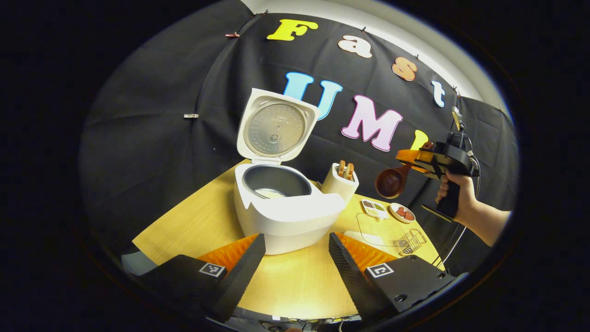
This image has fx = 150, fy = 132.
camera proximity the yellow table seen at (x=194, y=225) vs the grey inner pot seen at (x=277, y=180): the yellow table
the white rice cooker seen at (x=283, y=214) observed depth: 24 centimetres
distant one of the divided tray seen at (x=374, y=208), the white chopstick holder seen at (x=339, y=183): the divided tray
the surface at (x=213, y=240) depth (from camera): 30 centimetres
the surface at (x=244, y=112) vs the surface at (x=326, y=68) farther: the surface at (x=326, y=68)
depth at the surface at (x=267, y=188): 51 centimetres
